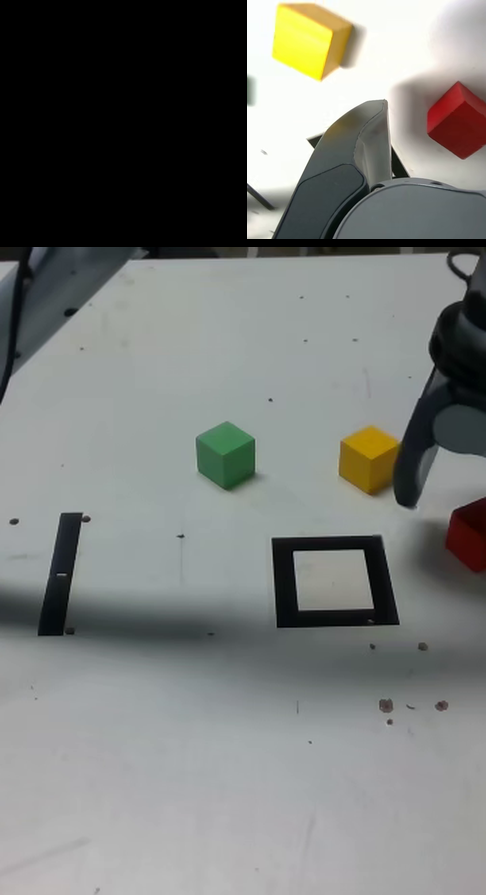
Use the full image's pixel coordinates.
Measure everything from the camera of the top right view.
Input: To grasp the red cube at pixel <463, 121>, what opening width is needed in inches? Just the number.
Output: 2
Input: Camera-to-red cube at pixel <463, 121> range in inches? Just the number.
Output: 6
